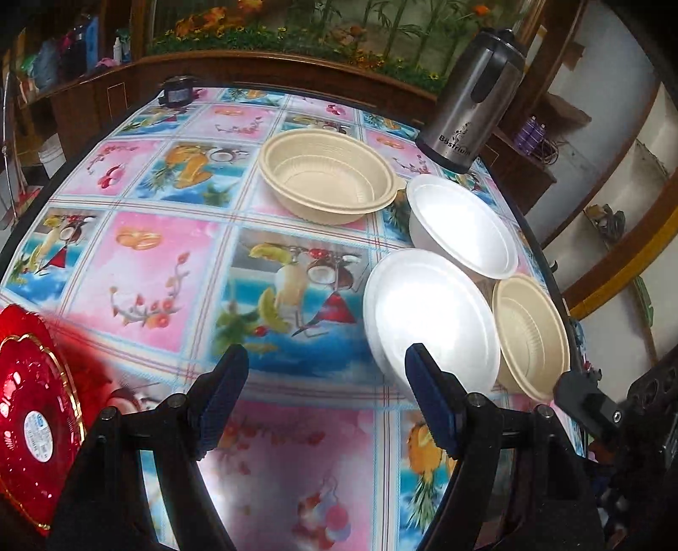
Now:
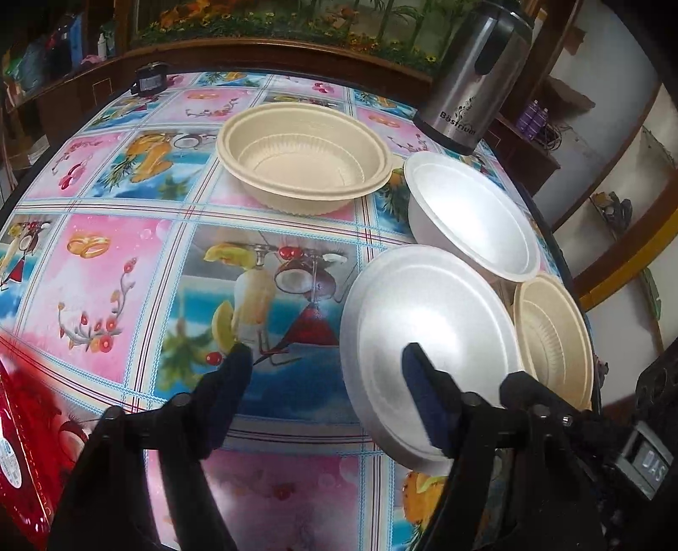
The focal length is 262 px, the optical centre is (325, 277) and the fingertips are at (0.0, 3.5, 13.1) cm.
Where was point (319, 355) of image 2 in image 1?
[342, 330]
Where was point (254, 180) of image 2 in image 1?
[290, 193]
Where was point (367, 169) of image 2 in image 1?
[377, 190]
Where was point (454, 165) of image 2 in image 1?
[449, 185]
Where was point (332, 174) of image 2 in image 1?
[349, 193]
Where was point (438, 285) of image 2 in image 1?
[432, 282]
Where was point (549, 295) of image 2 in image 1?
[528, 294]
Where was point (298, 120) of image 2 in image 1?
[321, 144]
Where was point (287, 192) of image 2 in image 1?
[314, 205]
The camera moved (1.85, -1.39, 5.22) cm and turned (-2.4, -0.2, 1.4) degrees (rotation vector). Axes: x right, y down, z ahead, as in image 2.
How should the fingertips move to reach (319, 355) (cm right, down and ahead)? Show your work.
In image 1: (342, 330)
Lens distortion: small
Corrected for the turn = (342, 330) rotated by (2.4, 0.2, -1.4) degrees = (344, 318)
Parallax in y = 318 - 355 = -37 px
Pixels from centre = 318 - 277 = 41 px
Depth = (focal length × move down - pixels from centre × move ahead) / parallax = (262 × (-1.39) - 41 × 5.22) / (-37) = (-364.18 - 214.02) / (-37) = -578.2 / (-37) = 15.6 cm
Right of the camera ≈ -0.4 cm
Down from the camera ≈ 4.8 cm
Offset = (right, down, depth) - fingertips = (-0.4, 4.8, 15.6) - (0.0, 3.5, 13.1) = (-0.4, 1.3, 2.5) cm
Would the fingertips close on that exact spot? no
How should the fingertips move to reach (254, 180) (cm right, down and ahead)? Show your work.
In image 1: (290, 193)
Lens distortion: too large to triangulate
Depth ≈ 15.5 cm
Right of the camera ≈ -4.6 cm
Down from the camera ≈ -6.2 cm
Offset = (right, down, depth) - fingertips = (-4.6, -6.2, 15.5) - (0.0, 3.5, 13.1) = (-4.6, -9.7, 2.4) cm
Would the fingertips close on that exact spot? no
